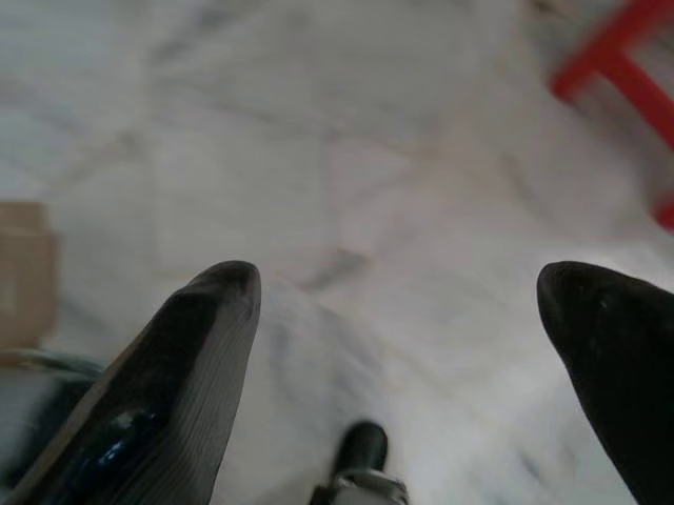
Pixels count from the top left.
**What's the distance from my viewpoint to point (90, 114)?
A) 0.869 m B) 1.660 m**
A

**Of point (334, 354) and point (536, 118), which has the smaller depth?
A) point (334, 354) B) point (536, 118)**
A

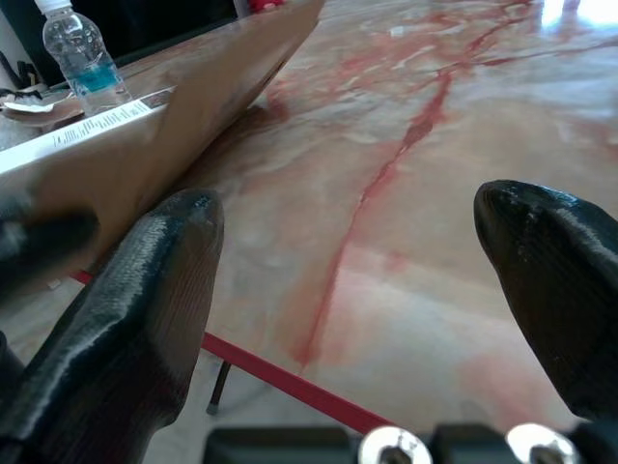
**What's the distance from my viewpoint to point (322, 361)?
A) 0.264 m B) 0.038 m C) 0.072 m D) 0.138 m**
D

**Of point (292, 313) and point (292, 41), which has the smaller depth?
A) point (292, 41) B) point (292, 313)**
B

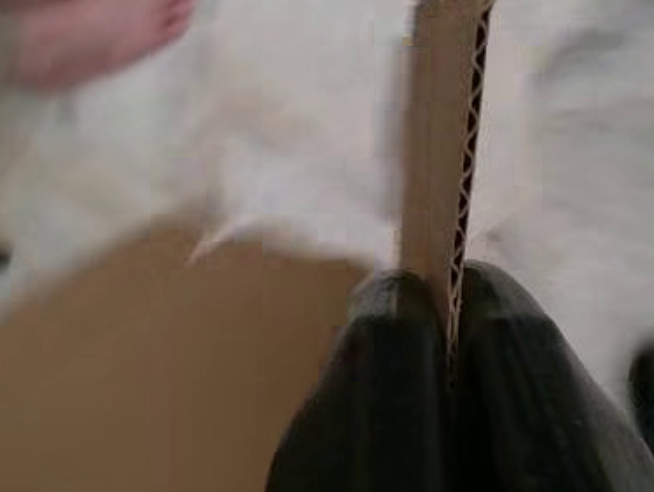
**What's the distance from my viewpoint to point (58, 144)?
A) 0.853 m B) 1.481 m C) 0.491 m**
A

**Of point (474, 55) and point (591, 293), which has the smaller depth?
A) point (474, 55) B) point (591, 293)**
A

